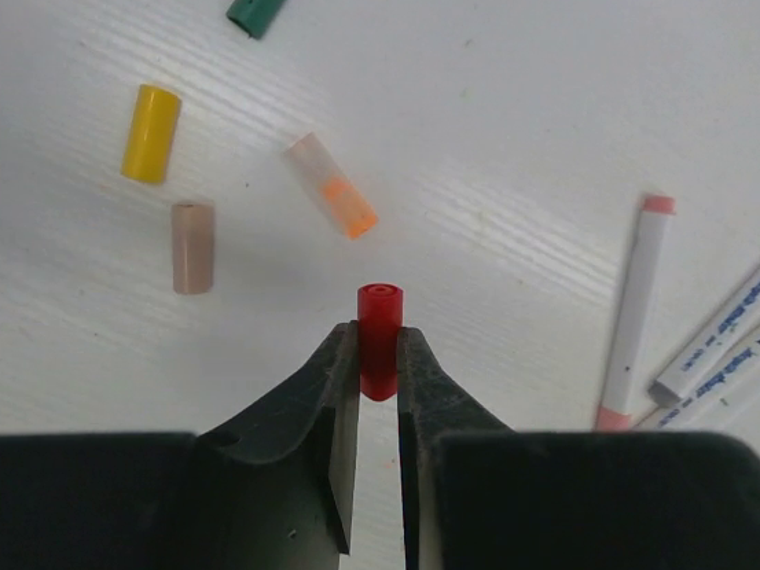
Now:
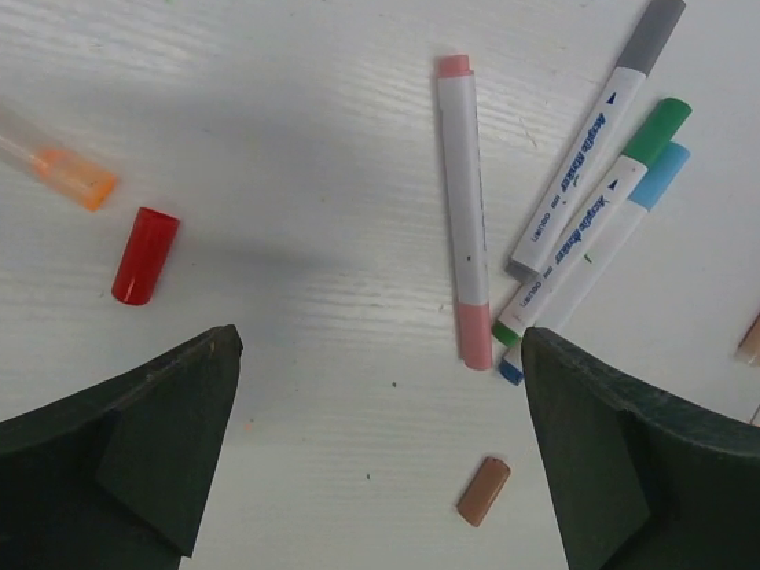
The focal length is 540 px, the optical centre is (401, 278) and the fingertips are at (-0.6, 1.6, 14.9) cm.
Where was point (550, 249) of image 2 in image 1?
[696, 381]
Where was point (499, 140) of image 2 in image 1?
[675, 275]
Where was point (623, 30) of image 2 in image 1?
out of view
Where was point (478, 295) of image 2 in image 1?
[625, 405]
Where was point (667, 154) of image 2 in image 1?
out of view
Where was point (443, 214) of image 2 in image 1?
[611, 323]
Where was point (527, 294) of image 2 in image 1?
[663, 417]
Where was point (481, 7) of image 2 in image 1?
[691, 164]
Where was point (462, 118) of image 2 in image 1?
[656, 249]
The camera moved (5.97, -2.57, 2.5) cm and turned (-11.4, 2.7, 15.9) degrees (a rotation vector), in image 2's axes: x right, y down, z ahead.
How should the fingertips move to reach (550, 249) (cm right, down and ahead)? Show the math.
Match in image 1: (696, 381)
Lens distortion: small
With the camera's turn undone = (696, 381) rotated by (11.4, -2.7, -15.9) degrees = (665, 194)
Shift in x = 665 - 550 = 115 px
Pixels from centre = 665 - 401 = 264 px
Depth = (focal length × move right - pixels from centre × move ahead) / shift = (540 × 5.97 - 264 × 2.5) / 115 = (3223.8 - 660) / 115 = 2563.8 / 115 = 22.3 cm
Right of the camera = (x - centre x) × depth / focal length = (550 - 401) × 22.3 / 540 = 6.2 cm
Down from the camera = (y - centre y) × depth / focal length = (249 - 278) × 22.3 / 540 = -1.2 cm
Offset = (right, down, depth) - fingertips = (6.2, -1.2, 22.3) - (-0.6, 1.6, 14.9) = (6.8, -2.8, 7.4) cm
Is that point where the fingertips would close? no
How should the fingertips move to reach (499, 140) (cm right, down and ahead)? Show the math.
Match in image 1: (675, 275)
Lens distortion: small
With the camera's turn undone = (675, 275) rotated by (11.4, -2.7, -15.9) degrees = (627, 95)
Shift in x = 627 - 499 = 128 px
Pixels from centre = 627 - 401 = 226 px
Depth = (focal length × move right - pixels from centre × move ahead) / shift = (540 × 5.97 - 226 × 2.5) / 128 = (3223.8 - 565) / 128 = 2658.8 / 128 = 20.8 cm
Right of the camera = (x - centre x) × depth / focal length = (499 - 401) × 20.8 / 540 = 3.8 cm
Down from the camera = (y - centre y) × depth / focal length = (140 - 278) × 20.8 / 540 = -5.3 cm
Offset = (right, down, depth) - fingertips = (3.8, -5.3, 20.8) - (-0.6, 1.6, 14.9) = (4.4, -6.9, 5.9) cm
Is that point where the fingertips would close? no
